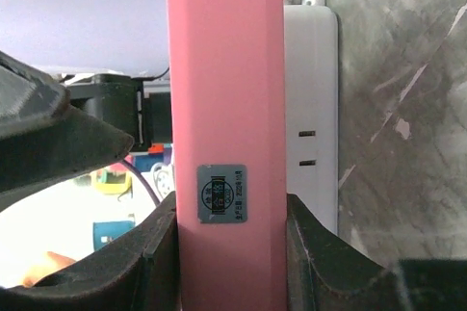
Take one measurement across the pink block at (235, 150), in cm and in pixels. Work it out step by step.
True span ≈ 2.8 cm
Opposite edges: (177, 152), (284, 149)
Span in pixels = √((284 − 177)² + (152 − 149)²) = 107 px
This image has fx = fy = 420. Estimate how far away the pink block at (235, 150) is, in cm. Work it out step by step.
Distance = focal length × true span ÷ span in pixels = 420 × 2.8 ÷ 107 = 11.0 cm
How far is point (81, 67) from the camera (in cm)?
78.4
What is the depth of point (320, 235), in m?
0.101
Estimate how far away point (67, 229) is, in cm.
252.8
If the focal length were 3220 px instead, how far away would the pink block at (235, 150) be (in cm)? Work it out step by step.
Distance = focal length × true span ÷ span in pixels = 3220 × 2.8 ÷ 107 = 84.3 cm
